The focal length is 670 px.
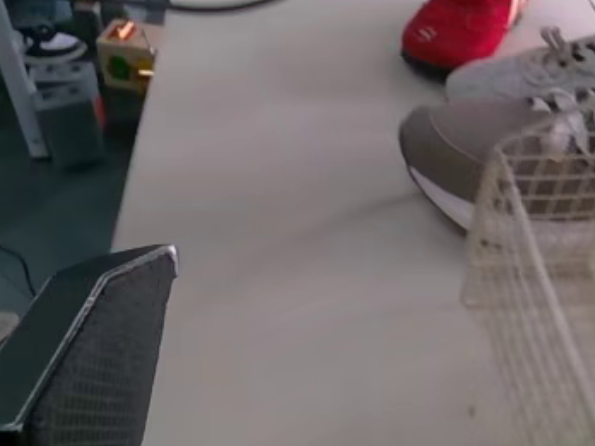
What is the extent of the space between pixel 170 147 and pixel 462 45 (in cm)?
22.2

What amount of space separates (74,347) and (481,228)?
0.267 m

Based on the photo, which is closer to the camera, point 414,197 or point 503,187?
point 503,187

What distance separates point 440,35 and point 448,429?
0.302 m

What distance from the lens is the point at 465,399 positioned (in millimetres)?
313

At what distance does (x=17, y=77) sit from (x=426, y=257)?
1.266 meters

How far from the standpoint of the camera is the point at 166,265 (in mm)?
105

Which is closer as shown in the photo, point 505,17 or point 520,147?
point 520,147

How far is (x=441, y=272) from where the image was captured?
1.215 feet

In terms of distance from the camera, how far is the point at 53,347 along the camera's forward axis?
0.068 m

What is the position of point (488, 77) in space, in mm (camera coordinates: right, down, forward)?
(129, -99, 449)

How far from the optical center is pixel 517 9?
527 millimetres

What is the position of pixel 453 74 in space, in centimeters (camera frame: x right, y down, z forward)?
(10.9, -10.5, 46.6)

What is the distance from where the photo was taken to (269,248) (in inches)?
15.29

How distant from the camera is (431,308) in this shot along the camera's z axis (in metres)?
0.353

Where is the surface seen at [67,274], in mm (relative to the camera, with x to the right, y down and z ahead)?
(-27, 6, 82)

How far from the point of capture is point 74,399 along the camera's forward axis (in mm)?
69

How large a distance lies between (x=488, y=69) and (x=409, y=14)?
14.2 centimetres

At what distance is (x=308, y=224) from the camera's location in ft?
1.315

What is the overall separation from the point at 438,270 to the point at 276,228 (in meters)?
0.099
